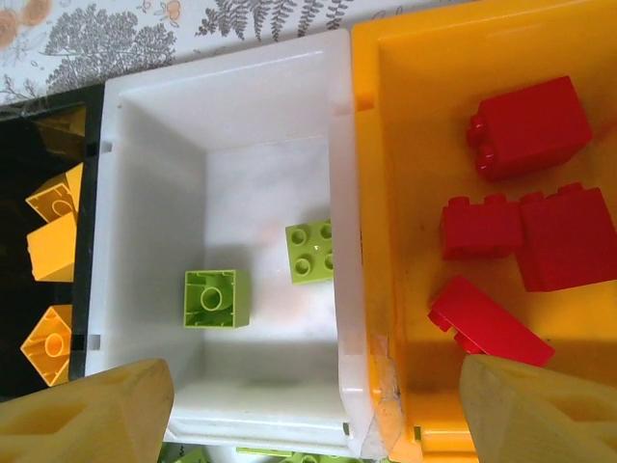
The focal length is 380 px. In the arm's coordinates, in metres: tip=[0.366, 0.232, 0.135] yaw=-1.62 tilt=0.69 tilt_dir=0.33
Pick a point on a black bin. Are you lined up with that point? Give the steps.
Black bin: at (14, 290)
Where the gripper would land if lowered vertically: (348, 354)
Offset right in the picture ≈ -0.227 m
Offset up in the picture ≈ 0.030 m
Picture right, in the arm's axes = (cos(yaw), sin(yaw)) = (cos(-1.62), sin(-1.62)) = (-0.049, -0.999)
Picture up, in the arm's axes = (-sin(yaw), cos(yaw)) = (0.999, -0.049)
Move = offset right * picture right + offset up * picture up = -0.227 * (-0.049, -0.999) + 0.030 * (0.999, -0.049) = (0.041, 0.225) m
Target = tip + move = (0.366, 0.232) + (0.041, 0.225) = (0.407, 0.457) m
Distance to move = sqrt(0.041^2 + 0.225^2) = 0.229 m
Lined up (within 0.02 m)? 0.229 >= 0.02, so no
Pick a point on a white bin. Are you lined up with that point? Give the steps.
White bin: at (223, 107)
Where the gripper would land if lowered vertically: (348, 354)
Offset right in the picture ≈ -0.064 m
Offset up in the picture ≈ 0.116 m
Picture right, in the arm's axes = (cos(yaw), sin(yaw)) = (cos(-1.62), sin(-1.62)) = (-0.049, -0.999)
Picture up, in the arm's axes = (-sin(yaw), cos(yaw)) = (0.999, -0.049)
Move = offset right * picture right + offset up * picture up = -0.064 * (-0.049, -0.999) + 0.116 * (0.999, -0.049) = (0.119, 0.058) m
Target = tip + move = (0.366, 0.232) + (0.119, 0.058) = (0.485, 0.290) m
Distance to move = sqrt(0.119^2 + 0.058^2) = 0.132 m
Lined up (within 0.02 m)? 0.132 >= 0.02, so no
